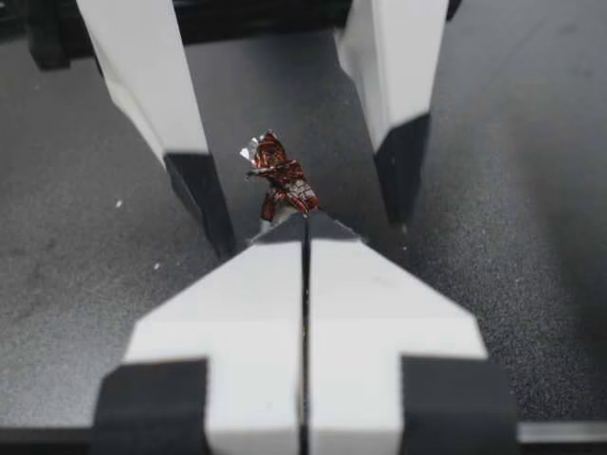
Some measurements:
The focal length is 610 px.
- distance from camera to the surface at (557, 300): 0.33m.
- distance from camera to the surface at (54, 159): 0.45m.
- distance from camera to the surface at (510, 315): 0.33m.
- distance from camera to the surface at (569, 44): 0.42m.
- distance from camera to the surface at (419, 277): 0.35m.
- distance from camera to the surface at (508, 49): 0.43m.
